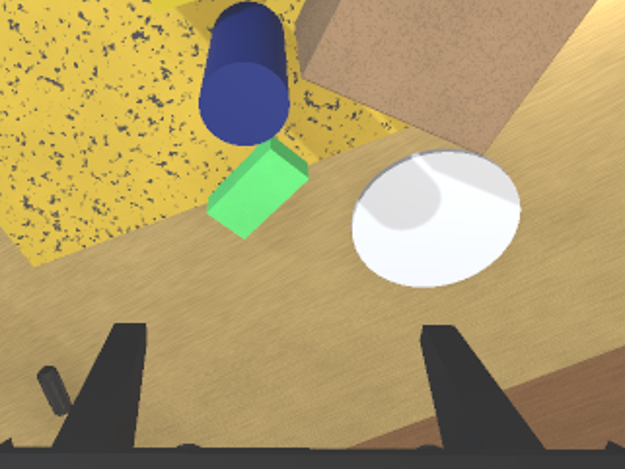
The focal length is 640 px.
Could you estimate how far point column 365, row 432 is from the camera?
I'd estimate 50.1 cm.
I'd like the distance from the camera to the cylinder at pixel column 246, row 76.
Roughly 24.2 cm from the viewpoint.
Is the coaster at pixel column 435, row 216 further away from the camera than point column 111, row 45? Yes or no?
Yes
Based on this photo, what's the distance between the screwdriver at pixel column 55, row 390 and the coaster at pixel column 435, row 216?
That's roughly 28.3 cm.
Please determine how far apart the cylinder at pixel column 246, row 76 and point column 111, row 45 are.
Around 10.6 cm.
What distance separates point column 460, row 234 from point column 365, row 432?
That's roughly 19.5 cm.
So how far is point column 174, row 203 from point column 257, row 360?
Looks like 14.1 cm.
